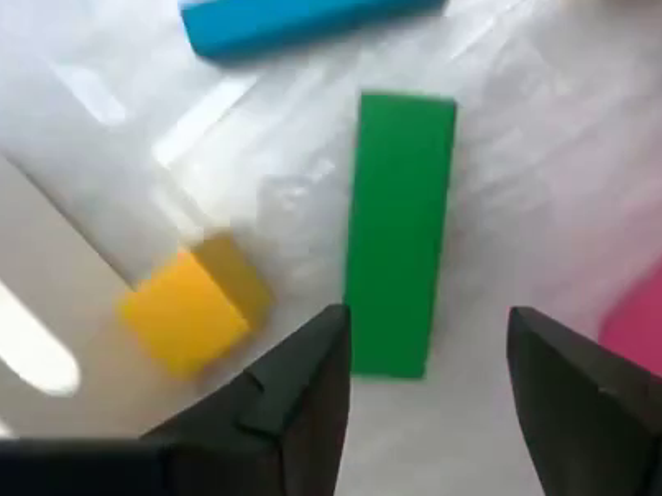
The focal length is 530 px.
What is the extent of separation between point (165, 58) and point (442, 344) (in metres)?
0.135

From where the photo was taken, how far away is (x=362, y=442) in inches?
7.92

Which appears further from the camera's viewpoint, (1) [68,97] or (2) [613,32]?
(1) [68,97]

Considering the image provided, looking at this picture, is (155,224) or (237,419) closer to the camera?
(237,419)

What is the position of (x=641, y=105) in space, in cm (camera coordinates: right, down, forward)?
(10.1, -4.6, 16.3)

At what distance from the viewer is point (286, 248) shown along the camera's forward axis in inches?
7.42

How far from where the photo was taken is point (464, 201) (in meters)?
0.178

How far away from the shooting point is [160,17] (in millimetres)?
178

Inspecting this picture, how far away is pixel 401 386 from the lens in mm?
194

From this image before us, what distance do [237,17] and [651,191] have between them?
14.2cm

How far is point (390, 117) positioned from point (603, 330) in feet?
0.346

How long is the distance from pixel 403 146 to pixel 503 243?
0.053m

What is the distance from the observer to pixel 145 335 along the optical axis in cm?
16.3

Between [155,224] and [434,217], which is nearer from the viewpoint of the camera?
[434,217]

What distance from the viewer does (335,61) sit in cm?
17.3

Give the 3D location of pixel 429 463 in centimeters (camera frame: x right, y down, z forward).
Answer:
(3.7, 8.1, 20.0)

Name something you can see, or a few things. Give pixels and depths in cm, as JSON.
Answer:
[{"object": "yellow cube", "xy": [196, 307], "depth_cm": 15.8}, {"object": "green bar", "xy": [401, 234], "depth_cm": 16.1}]

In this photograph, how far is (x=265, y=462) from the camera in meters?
0.054
